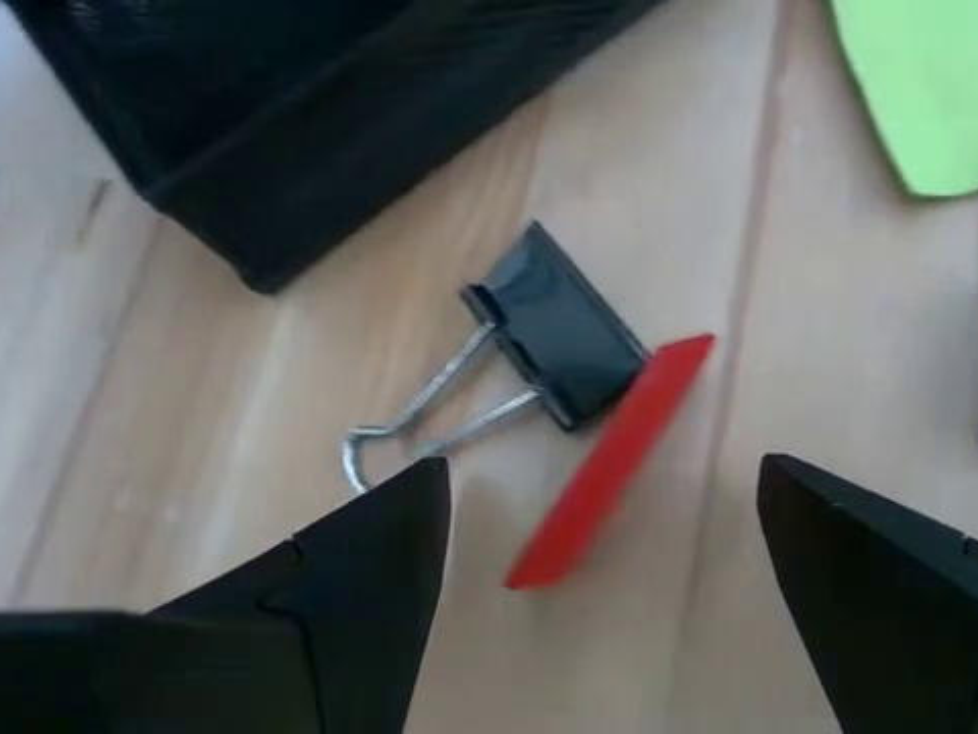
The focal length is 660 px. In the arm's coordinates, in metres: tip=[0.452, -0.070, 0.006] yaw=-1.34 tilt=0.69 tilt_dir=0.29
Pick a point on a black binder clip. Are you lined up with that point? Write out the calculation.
Black binder clip: at (555, 347)
Spot straight below the gripper: (609, 488)
Offset right in the picture ≈ -0.008 m
Offset up in the picture ≈ 0.026 m
Picture right, in the arm's axes = (cos(yaw), sin(yaw)) = (cos(-1.34), sin(-1.34)) = (0.229, -0.973)
Picture up, in the arm's axes = (-sin(yaw), cos(yaw)) = (0.973, 0.229)
Move = offset right × picture right + offset up × picture up = -0.008 × (0.229, -0.973) + 0.026 × (0.973, 0.229) = (0.023, 0.014) m
Goal = tip + move = (0.452, -0.070) + (0.023, 0.014) = (0.475, -0.056) m
Length of the move = √(0.023² + 0.014²) = 0.027 m
Lined up (within 0.02 m)? 0.027 ≥ 0.02, so no
